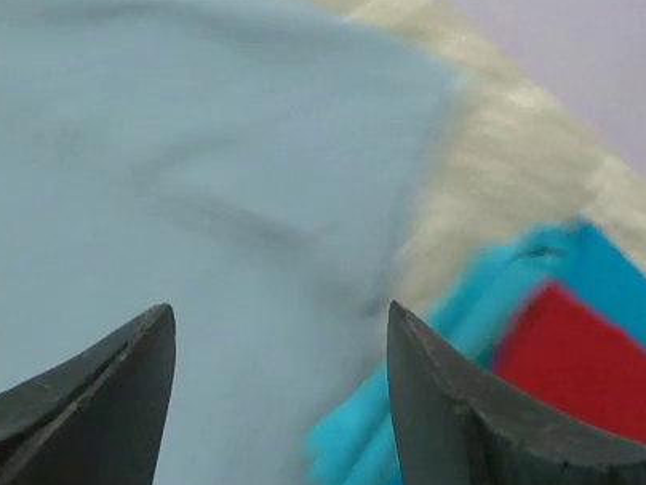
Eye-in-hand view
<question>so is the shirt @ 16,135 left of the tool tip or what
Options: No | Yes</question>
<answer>Yes</answer>
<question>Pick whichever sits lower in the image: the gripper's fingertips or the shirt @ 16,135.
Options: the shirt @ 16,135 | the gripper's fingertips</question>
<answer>the gripper's fingertips</answer>
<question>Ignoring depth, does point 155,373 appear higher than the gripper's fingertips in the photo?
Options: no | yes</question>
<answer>no</answer>
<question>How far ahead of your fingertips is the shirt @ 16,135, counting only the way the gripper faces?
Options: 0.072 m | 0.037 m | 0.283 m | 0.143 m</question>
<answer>0.143 m</answer>
